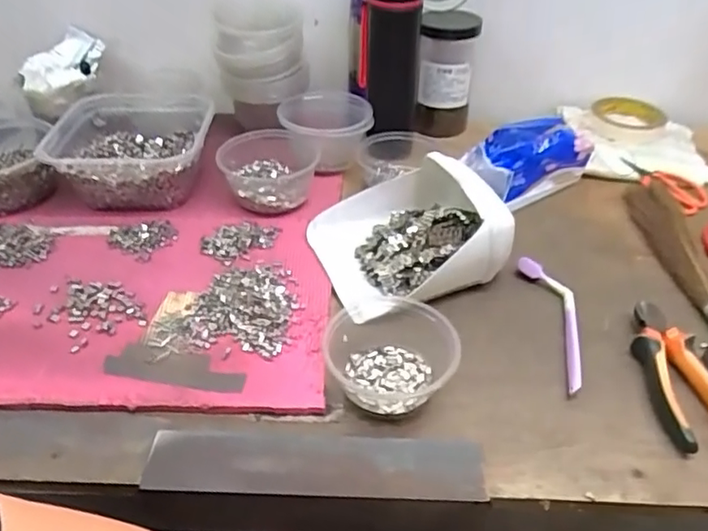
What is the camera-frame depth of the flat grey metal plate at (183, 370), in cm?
50.5
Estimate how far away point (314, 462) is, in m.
0.439
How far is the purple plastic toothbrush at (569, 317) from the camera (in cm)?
55.7
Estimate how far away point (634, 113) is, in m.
0.825
